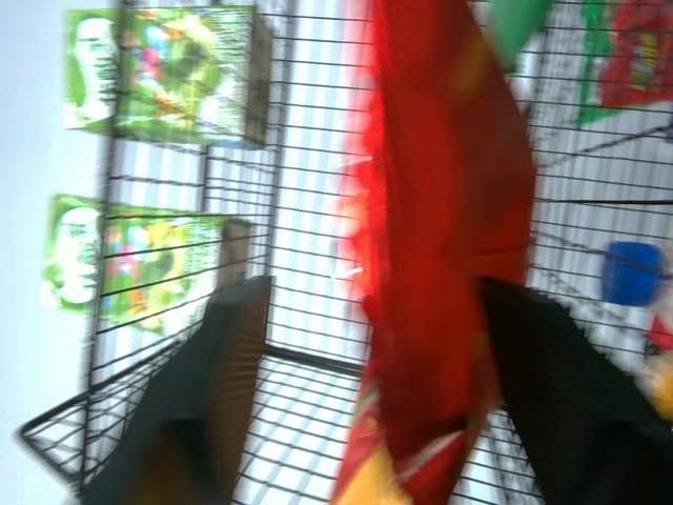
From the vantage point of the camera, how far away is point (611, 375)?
68 millimetres

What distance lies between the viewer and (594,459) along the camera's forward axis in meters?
0.066

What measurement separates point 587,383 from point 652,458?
0.012 meters

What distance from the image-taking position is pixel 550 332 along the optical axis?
7.5cm

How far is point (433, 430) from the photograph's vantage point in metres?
0.084

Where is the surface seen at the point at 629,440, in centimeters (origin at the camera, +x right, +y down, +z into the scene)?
(4.4, 2.8, 6.2)

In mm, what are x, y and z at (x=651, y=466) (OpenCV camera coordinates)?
(45, 30, 59)

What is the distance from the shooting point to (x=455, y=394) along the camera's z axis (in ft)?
0.281

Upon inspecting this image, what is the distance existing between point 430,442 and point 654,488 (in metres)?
0.037

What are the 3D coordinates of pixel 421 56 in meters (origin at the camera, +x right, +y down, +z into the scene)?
(0.015, -0.037, 0.076)

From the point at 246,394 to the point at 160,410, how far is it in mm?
20

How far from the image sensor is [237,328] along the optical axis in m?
0.079

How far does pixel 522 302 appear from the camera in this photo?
8.4cm

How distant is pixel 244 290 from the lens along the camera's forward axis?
0.297ft

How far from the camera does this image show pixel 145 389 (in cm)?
6.7
